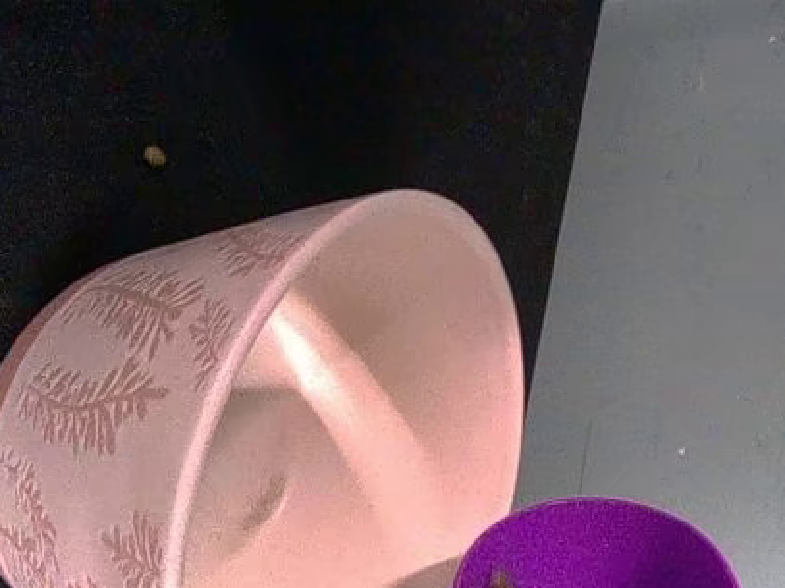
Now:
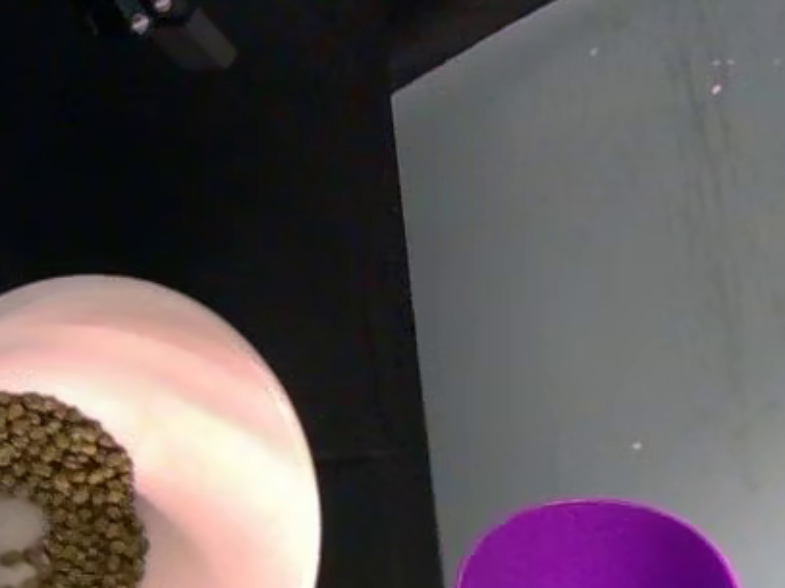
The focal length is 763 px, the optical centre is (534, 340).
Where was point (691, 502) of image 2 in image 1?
[718, 522]
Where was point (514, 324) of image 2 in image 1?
[596, 287]
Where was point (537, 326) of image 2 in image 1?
[620, 298]
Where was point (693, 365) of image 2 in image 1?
[766, 391]
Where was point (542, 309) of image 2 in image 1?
[631, 283]
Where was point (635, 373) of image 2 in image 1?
[705, 378]
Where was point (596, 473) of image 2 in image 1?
[633, 462]
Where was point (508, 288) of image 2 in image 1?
[602, 249]
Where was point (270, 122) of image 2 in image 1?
[508, 21]
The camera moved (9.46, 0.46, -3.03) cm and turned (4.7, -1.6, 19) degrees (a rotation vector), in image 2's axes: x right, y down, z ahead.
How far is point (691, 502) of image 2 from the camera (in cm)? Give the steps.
Match in image 1: (718, 522)
Lens distortion: small
With the camera's turn undone = (718, 522) rotated by (-4.7, 1.6, -19) degrees = (805, 514)
Parallax in x = 805 - 691 = 114 px
Pixels from centre = 805 - 534 = 271 px
Depth = (focal length * move right - pixels from centre * move ahead) / parallax = (763 * 9.46 - 271 * (-3.03)) / 114 = (7217.98 - (-821.13)) / 114 = 8039.11 / 114 = 70.5 cm
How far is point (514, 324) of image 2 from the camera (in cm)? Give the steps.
Match in image 1: (596, 287)
Lens distortion: small
With the camera's turn undone = (596, 287) rotated by (-4.7, 1.6, -19) degrees = (607, 328)
Parallax in x = 607 - 514 = 93 px
Pixels from centre = 607 - 534 = 73 px
Depth = (focal length * move right - pixels from centre * move ahead) / parallax = (763 * 9.46 - 73 * (-3.03)) / 93 = (7217.98 - (-221.19)) / 93 = 7439.17 / 93 = 80.0 cm
